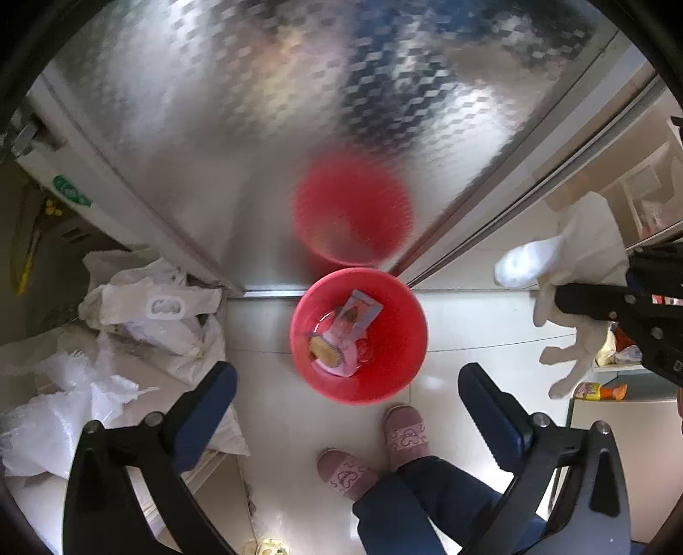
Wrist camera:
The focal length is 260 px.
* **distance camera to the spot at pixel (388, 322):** 49.4 centimetres
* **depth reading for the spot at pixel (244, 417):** 52.8 centimetres
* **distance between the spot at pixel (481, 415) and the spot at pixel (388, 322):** 41.2 centimetres
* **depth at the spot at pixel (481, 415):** 8.3 centimetres
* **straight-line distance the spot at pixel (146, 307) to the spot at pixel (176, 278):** 7.4 centimetres
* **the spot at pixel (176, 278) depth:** 36.9 centimetres
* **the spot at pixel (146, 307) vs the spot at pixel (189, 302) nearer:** The spot at pixel (146, 307)
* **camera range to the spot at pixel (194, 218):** 22.9 centimetres
